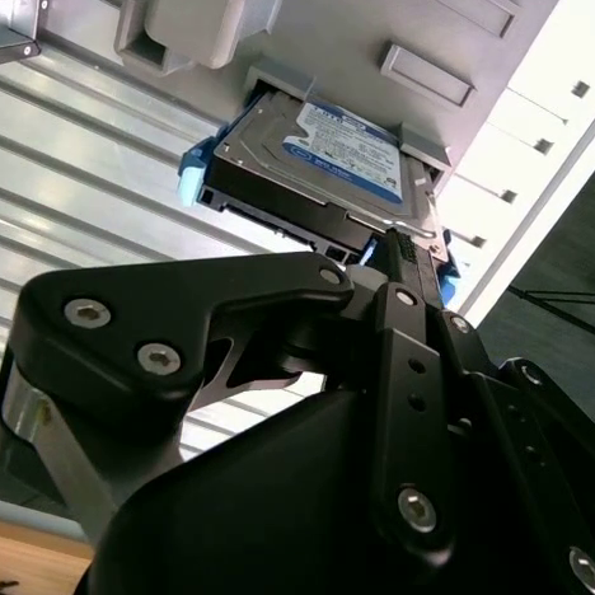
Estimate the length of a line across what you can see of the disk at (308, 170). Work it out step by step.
Physical size ≈ 9.8 cm
Edges: (226, 136), (439, 226)
Size in pixels = √((439 - 226)² + (226 - 136)²) = 231 px
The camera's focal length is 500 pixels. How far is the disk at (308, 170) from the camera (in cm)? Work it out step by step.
Depth = focal length × physical size / size in pixels = 500 × 9.8 / 231 = 21.2 cm
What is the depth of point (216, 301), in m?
0.090
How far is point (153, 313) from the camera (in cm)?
8.1
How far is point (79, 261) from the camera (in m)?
0.385
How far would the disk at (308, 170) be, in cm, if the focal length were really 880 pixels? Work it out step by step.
Depth = focal length × physical size / size in pixels = 880 × 9.8 / 231 = 37.3 cm
